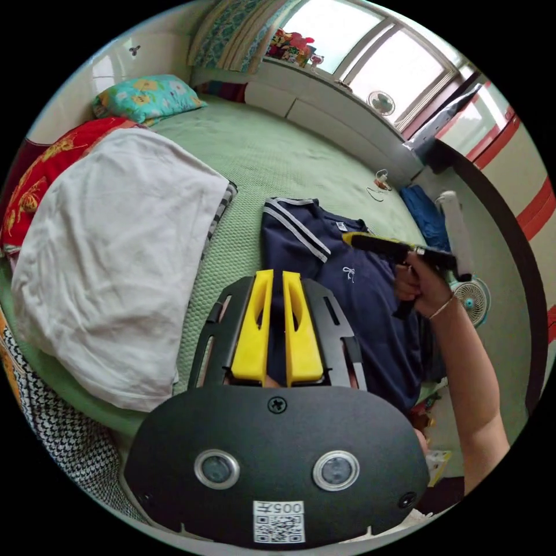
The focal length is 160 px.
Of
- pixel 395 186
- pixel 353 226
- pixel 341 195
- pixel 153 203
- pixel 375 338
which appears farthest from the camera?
pixel 395 186

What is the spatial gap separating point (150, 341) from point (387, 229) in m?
0.85

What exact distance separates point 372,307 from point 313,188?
0.41m

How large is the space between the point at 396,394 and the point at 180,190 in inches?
24.32

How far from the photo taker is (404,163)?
105.0cm

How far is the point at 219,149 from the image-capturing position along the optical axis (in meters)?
0.39

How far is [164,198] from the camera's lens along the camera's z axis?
18.2 centimetres

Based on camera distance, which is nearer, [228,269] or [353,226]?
[228,269]

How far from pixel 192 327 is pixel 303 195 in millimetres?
431

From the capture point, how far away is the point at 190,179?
0.21 metres

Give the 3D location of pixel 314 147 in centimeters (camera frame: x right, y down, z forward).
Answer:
(19.3, -76.3, 73.1)

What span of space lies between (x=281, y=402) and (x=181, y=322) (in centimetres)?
18.0

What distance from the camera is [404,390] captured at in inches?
11.68

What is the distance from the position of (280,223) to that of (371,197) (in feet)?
2.38

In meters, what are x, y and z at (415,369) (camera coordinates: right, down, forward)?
(0.376, 0.242, 0.319)

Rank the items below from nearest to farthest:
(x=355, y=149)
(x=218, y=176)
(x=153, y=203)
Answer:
1. (x=153, y=203)
2. (x=218, y=176)
3. (x=355, y=149)

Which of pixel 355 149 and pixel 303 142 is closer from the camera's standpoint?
pixel 303 142

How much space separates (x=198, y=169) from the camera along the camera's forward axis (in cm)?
23.4

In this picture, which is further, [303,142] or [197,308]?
[303,142]

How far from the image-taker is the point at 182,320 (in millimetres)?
180

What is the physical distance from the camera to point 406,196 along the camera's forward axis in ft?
3.66

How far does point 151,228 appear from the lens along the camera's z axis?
6.55 inches

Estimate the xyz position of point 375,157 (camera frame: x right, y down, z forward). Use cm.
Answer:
(87.2, -114.2, 107.6)
